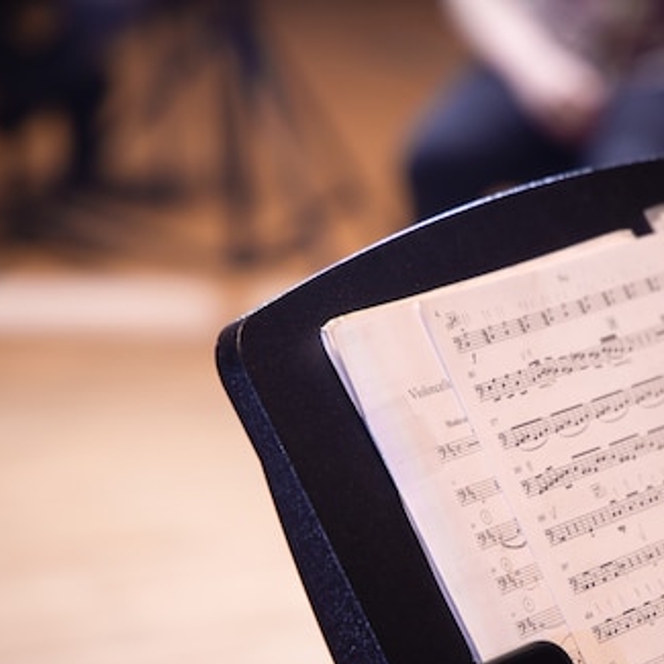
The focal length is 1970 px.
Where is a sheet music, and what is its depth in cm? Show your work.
Position in the image: (446, 470)
Edges: (389, 303), (511, 646)
Apparent span = sqrt((511 - 389)^2 + (646 - 303)^2) = 364 px
Real span: about 20.0 cm
Distance from the camera = focal length * real span / apparent span = 1970 * 20.0 / 364 = 108.2 cm
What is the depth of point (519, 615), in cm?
107.5
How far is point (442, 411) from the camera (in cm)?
108.7
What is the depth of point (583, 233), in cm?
119.4
